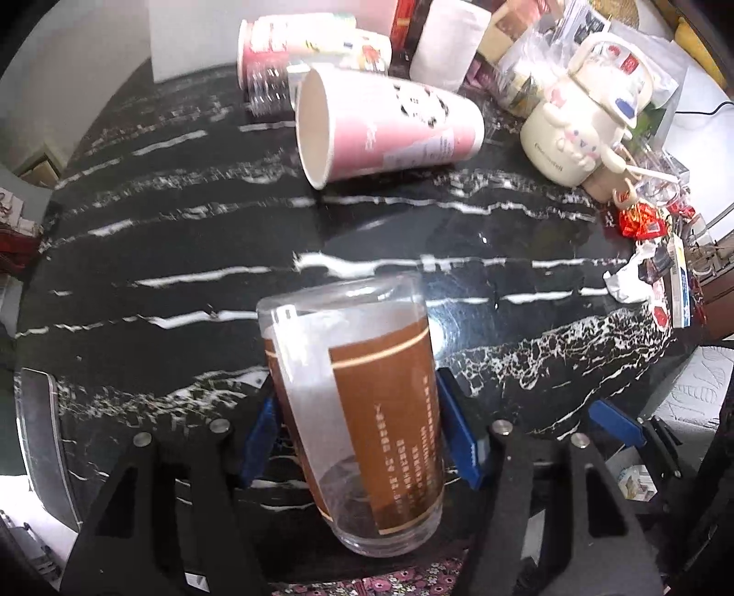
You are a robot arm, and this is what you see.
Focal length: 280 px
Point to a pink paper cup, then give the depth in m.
(x=386, y=126), 0.15m
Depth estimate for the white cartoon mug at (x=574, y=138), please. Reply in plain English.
0.18m or so.
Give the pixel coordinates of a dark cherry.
I don't see the dark cherry anywhere in the frame.
